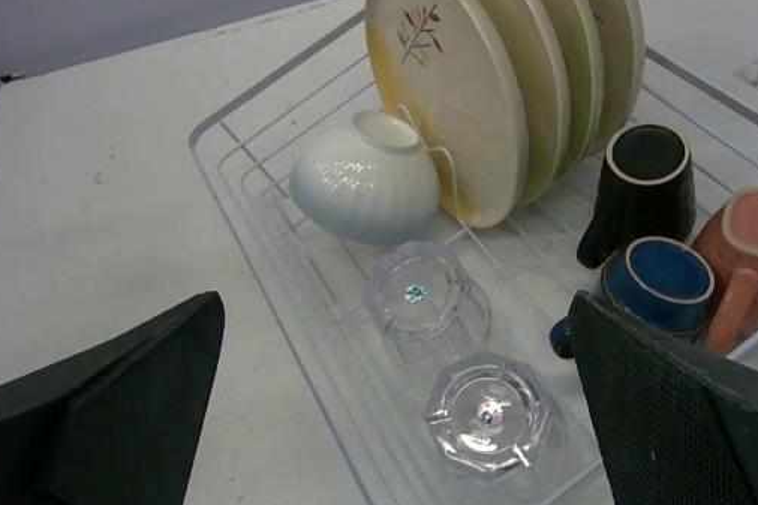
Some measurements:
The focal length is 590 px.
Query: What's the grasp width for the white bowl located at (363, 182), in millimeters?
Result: about 107 millimeters
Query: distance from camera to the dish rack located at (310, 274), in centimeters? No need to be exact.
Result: about 53 centimeters
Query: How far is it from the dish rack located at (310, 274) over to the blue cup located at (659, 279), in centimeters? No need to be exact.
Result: about 30 centimeters
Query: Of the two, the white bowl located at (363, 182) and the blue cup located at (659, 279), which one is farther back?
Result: the white bowl
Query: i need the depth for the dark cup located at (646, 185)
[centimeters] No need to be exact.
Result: about 36 centimeters
